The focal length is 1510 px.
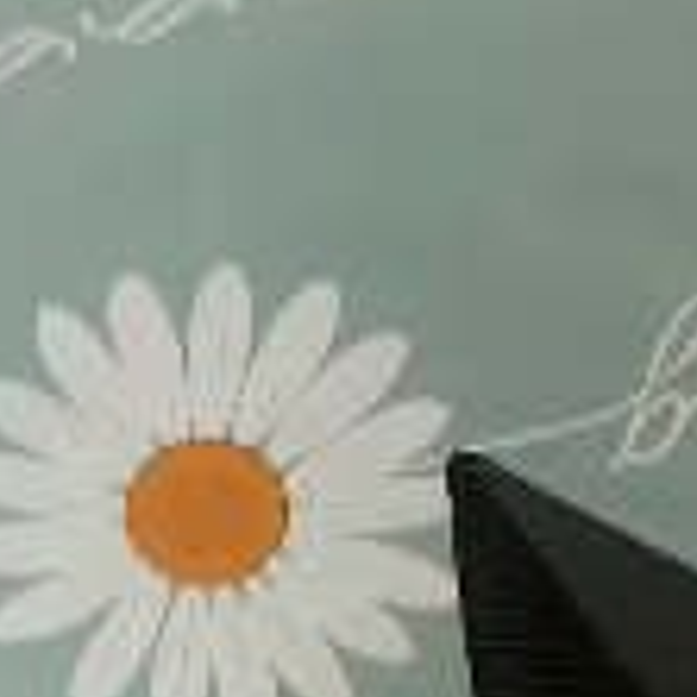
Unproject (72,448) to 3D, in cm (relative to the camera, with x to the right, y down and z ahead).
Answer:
(-6.4, 2.4, 34.8)

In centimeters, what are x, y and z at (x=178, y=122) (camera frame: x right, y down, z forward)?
(-3.6, -4.9, 32.3)

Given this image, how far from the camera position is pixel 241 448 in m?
0.35

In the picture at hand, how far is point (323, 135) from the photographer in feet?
1.07

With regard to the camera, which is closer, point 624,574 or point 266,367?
point 624,574

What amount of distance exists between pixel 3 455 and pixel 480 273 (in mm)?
117

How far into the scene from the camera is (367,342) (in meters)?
0.34

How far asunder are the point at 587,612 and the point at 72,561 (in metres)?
0.28

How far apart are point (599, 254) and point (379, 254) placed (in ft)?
0.16

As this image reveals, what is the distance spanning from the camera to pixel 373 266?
0.34 m

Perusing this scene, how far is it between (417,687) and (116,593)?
0.08 m

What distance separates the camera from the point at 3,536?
0.35m

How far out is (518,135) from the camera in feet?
1.08

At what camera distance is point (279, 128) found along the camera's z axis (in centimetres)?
32.6

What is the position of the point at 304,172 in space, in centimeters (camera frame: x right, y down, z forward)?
(-1.0, -3.8, 33.0)

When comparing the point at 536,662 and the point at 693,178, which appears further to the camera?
the point at 693,178

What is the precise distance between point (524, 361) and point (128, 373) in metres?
0.09

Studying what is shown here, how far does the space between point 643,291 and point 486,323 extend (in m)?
0.04

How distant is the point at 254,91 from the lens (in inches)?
12.70

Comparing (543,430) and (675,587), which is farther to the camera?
(543,430)

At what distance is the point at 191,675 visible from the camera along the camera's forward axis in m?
0.37
